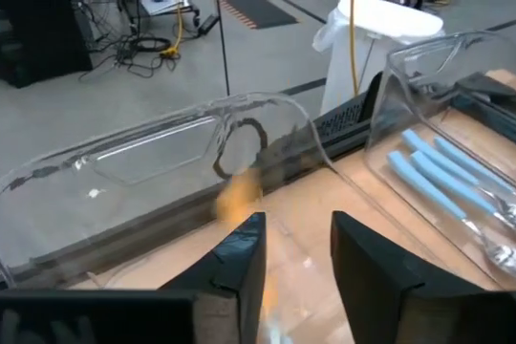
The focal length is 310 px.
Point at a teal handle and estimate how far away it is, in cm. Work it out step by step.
Pixel: (403, 168)
Endpoints: (388, 154), (459, 219)
Size in pixels = √((459 − 388)² + (219 − 154)²) = 96 px
Actual size ≈ 8.8 cm
Distance from the camera = focal length × actual size / size in pixels = 310 × 8.8 / 96 = 28.4 cm
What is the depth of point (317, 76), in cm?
217.4
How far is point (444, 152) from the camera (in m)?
0.329
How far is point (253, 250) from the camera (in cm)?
7.4
